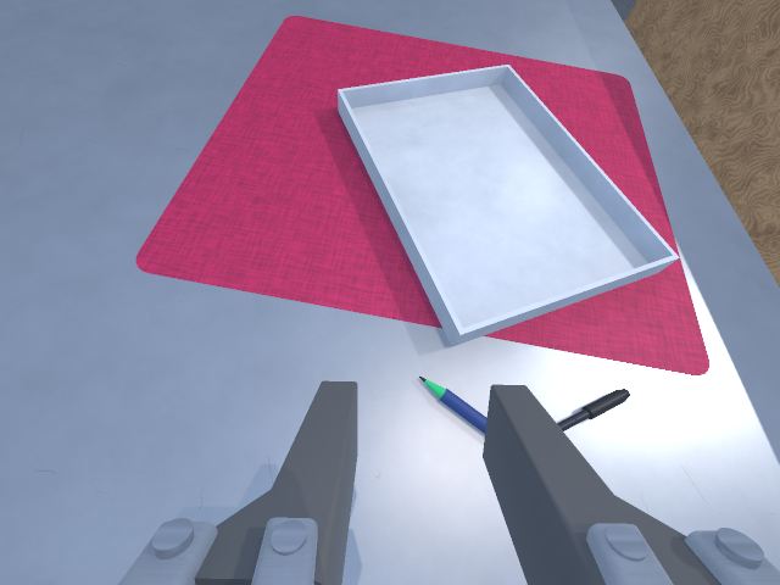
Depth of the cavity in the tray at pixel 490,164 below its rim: 2.2 cm
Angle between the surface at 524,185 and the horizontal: 0 deg
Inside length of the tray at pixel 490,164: 29.0 cm
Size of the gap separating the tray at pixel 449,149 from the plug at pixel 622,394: 7.4 cm
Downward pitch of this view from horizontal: 61 deg
